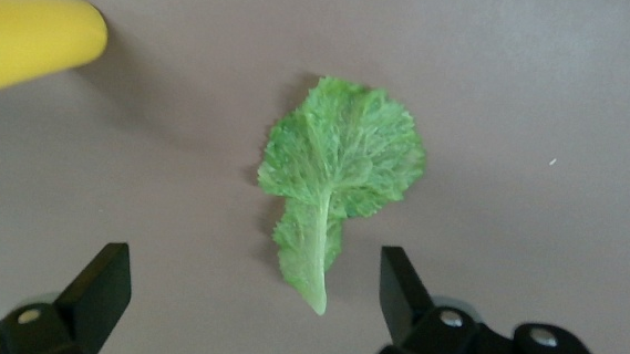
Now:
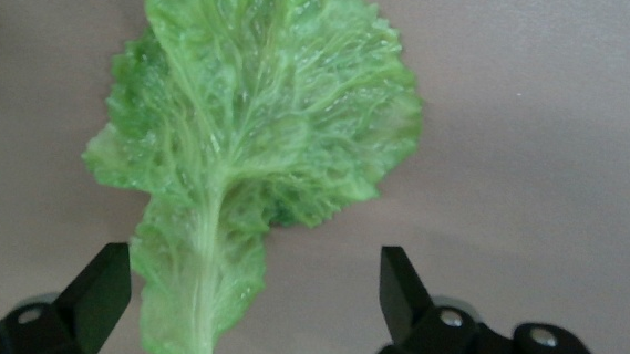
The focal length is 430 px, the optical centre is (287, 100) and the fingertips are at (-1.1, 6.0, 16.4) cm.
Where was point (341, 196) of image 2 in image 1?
[385, 199]
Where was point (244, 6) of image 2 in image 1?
[339, 104]
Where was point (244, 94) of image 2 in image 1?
[341, 147]
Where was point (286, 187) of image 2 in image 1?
[354, 195]
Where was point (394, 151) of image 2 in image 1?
[413, 175]
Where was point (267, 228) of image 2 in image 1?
[346, 216]
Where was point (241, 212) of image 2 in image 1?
[335, 208]
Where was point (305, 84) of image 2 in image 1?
[369, 142]
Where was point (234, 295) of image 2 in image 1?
[328, 254]
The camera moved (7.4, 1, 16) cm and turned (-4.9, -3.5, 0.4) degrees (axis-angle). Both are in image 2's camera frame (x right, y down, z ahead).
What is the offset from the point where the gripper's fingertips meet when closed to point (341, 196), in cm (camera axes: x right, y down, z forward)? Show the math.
Same point in image 1: (385, 199)
Lens distortion: small
Corrected for the turn = (385, 199) rotated by (4.9, 3.5, -0.4) degrees = (412, 161)
Parallax in x = 412 - 341 = 71 px
Pixels from centre = 412 - 287 = 125 px
Depth = (focal length · move right - pixels from centre · move ahead) / parallax = (430 · 7.4 - 125 · 16) / 71 = (3182 - 2000) / 71 = 1182 / 71 = 16.6 cm
Right of the camera = (x - centre x) · depth / focal length = (341 - 287) · 16.6 / 430 = 2.1 cm
Down from the camera = (y - centre y) · depth / focal length = (196 - 100) · 16.6 / 430 = 3.7 cm
From the fingertips = (right, down, depth) - fingertips = (2.1, 3.7, 16.6) - (-1.1, 6.0, 16.4) = (3.2, -2.3, 0.2) cm
Between the fingers? no
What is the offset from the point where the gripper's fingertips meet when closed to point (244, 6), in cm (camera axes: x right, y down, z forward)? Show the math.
Same point in image 1: (339, 104)
Lens distortion: small
Corrected for the turn = (339, 104) rotated by (4.9, 3.5, -0.4) degrees = (366, 67)
Parallax in x = 366 - 244 = 122 px
Pixels from centre = 366 - 287 = 79 px
Depth = (focal length · move right - pixels from centre · move ahead) / parallax = (430 · 7.4 - 79 · 16) / 122 = (3182 - 1264) / 122 = 1918 / 122 = 15.7 cm
Right of the camera = (x - centre x) · depth / focal length = (244 - 287) · 15.7 / 430 = -1.6 cm
Down from the camera = (y - centre y) · depth / focal length = (6 - 100) · 15.7 / 430 = -3.4 cm
From the fingertips = (right, down, depth) - fingertips = (-1.6, -3.4, 15.7) - (-1.1, 6.0, 16.4) = (-0.5, -9.4, -0.7) cm
Between the fingers? no
